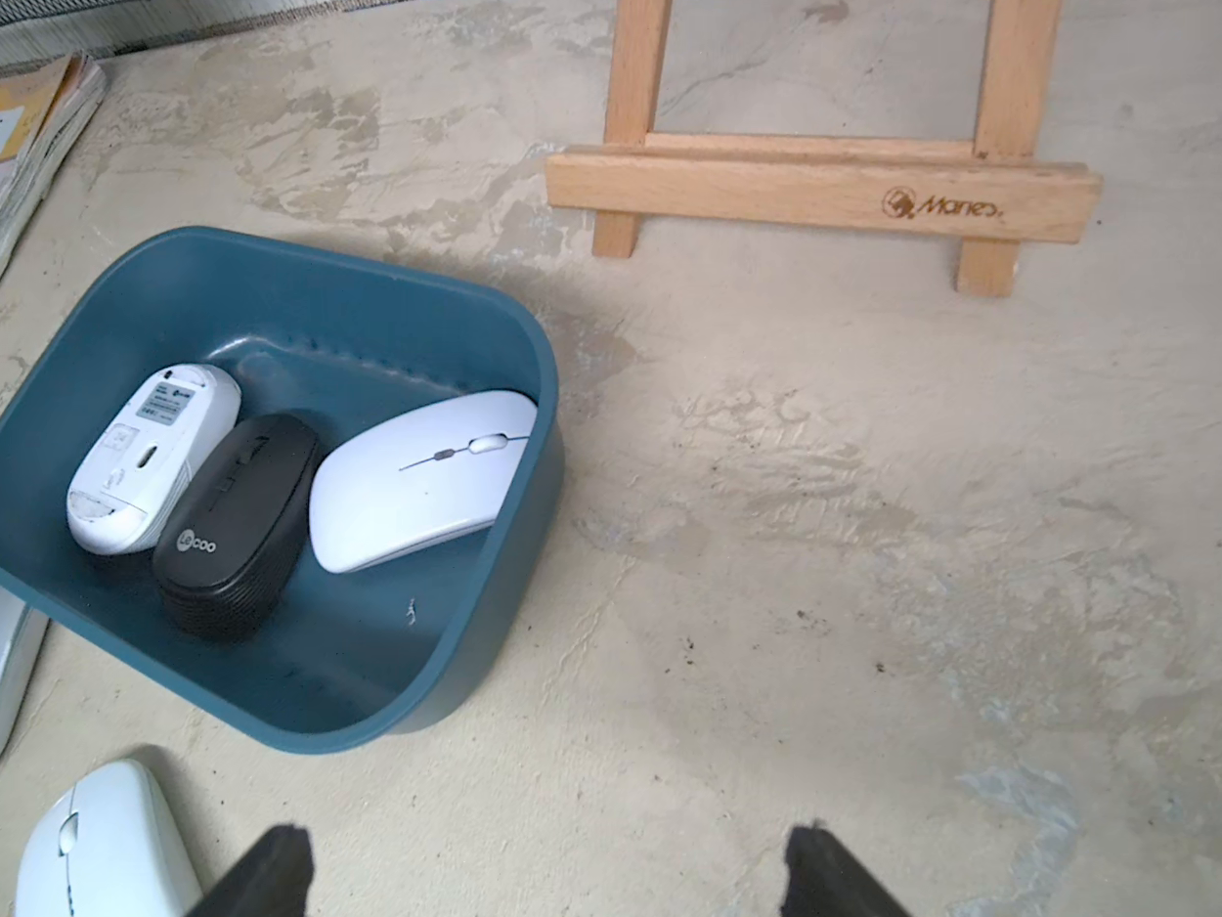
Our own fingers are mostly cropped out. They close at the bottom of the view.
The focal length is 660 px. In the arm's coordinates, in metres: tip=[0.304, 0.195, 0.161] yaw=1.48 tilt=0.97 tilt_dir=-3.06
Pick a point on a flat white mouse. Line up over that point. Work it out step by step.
Flat white mouse: pixel (419, 482)
Spot straight below the gripper: (658, 871)
Gap right in the image: about -0.084 m
Gap up in the image: about 0.130 m
Image right, in the arm's axes = (cos(yaw), sin(yaw)) = (cos(1.48), sin(1.48)) = (0.091, 0.996)
Image up, in the arm's axes = (-sin(yaw), cos(yaw)) = (-0.996, 0.091)
Move = gap right * image right + gap up * image up = -0.084 * (0.091, 0.996) + 0.130 * (-0.996, 0.091) = (-0.137, -0.072) m
New position = tip + move = (0.304, 0.195) + (-0.137, -0.072) = (0.167, 0.123) m
Length of the move = sqrt((-0.137)^2 + (-0.072)^2) = 0.155 m
Already lined up (within 0.02 m)? 0.155 >= 0.02, so no
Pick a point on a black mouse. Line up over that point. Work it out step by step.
Black mouse: pixel (235, 523)
Spot straight below the gripper: (658, 871)
Gap right in the image: about -0.169 m
Gap up in the image: about 0.121 m
Image right, in the arm's axes = (cos(yaw), sin(yaw)) = (cos(1.48), sin(1.48)) = (0.091, 0.996)
Image up, in the arm's axes = (-sin(yaw), cos(yaw)) = (-0.996, 0.091)
Move = gap right * image right + gap up * image up = -0.169 * (0.091, 0.996) + 0.121 * (-0.996, 0.091) = (-0.136, -0.157) m
New position = tip + move = (0.304, 0.195) + (-0.136, -0.157) = (0.168, 0.038) m
Length of the move = sqrt((-0.136)^2 + (-0.157)^2) = 0.208 m
Already lined up (within 0.02 m)? 0.208 >= 0.02, so no
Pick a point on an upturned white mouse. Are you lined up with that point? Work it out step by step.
Upturned white mouse: pixel (152, 458)
Spot straight below the gripper: (658, 871)
Gap right in the image: about -0.218 m
Gap up in the image: about 0.155 m
Image right, in the arm's axes = (cos(yaw), sin(yaw)) = (cos(1.48), sin(1.48)) = (0.091, 0.996)
Image up, in the arm's axes = (-sin(yaw), cos(yaw)) = (-0.996, 0.091)
Move = gap right * image right + gap up * image up = -0.218 * (0.091, 0.996) + 0.155 * (-0.996, 0.091) = (-0.174, -0.203) m
New position = tip + move = (0.304, 0.195) + (-0.174, -0.203) = (0.130, -0.008) m
Length of the move = sqrt((-0.174)^2 + (-0.203)^2) = 0.267 m
Lined up (within 0.02 m)? 0.267 >= 0.02, so no
